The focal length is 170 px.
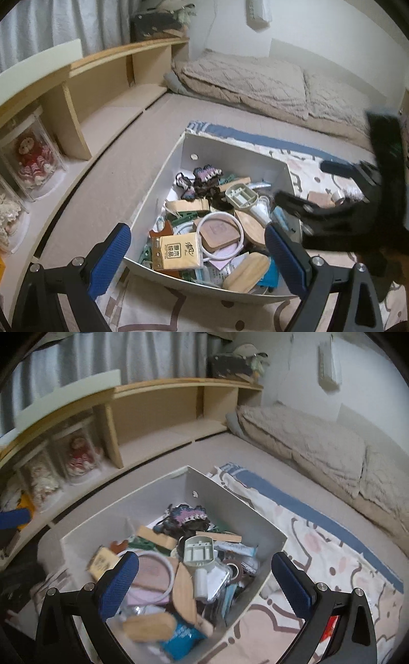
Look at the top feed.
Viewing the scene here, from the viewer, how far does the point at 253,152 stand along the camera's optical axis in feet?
1.29

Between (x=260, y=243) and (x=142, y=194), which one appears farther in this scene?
(x=142, y=194)

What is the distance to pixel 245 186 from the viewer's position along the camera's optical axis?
1.105 ft

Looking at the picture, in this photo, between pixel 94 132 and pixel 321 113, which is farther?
pixel 321 113

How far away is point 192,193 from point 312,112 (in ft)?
2.73

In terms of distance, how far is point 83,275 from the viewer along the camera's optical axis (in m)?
0.06

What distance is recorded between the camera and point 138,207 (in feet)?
1.21

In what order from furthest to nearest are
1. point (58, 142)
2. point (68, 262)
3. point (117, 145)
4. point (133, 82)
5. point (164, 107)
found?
1. point (133, 82)
2. point (164, 107)
3. point (117, 145)
4. point (58, 142)
5. point (68, 262)

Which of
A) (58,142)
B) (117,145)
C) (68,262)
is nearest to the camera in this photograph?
(68,262)

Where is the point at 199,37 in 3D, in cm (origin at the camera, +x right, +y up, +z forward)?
(-2.0, 89.0, 96.6)

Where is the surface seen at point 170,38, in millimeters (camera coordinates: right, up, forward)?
(-173, 703, 752)

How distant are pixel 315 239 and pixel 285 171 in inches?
12.01

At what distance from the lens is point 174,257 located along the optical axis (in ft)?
0.71

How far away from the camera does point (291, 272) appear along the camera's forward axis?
6.9 cm

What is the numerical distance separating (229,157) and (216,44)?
3.253 feet

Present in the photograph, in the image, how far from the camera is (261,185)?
377 millimetres

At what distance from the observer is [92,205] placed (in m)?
0.36

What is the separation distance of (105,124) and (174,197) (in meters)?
0.42

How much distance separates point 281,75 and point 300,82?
122mm

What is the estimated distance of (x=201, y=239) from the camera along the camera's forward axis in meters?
0.25

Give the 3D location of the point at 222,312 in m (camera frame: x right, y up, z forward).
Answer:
(0.035, -0.248, 0.219)

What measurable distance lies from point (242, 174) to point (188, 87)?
1.991ft

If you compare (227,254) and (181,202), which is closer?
(227,254)
